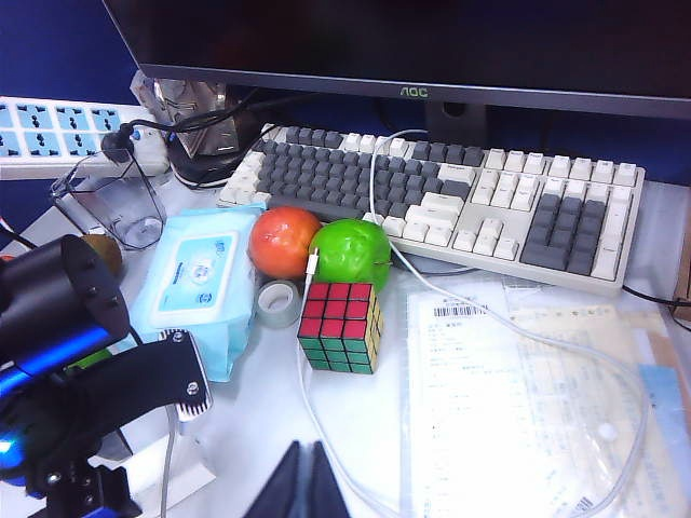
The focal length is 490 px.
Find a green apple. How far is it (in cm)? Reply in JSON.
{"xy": [353, 247], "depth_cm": 44.1}
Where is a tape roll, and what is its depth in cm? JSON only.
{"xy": [279, 302], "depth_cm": 49.8}
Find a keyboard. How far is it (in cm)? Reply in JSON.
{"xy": [533, 216], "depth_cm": 46.3}
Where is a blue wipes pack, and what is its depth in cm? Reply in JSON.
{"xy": [200, 285], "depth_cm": 48.7}
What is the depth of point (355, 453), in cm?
39.3
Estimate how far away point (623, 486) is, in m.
0.33
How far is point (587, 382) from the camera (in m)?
0.38
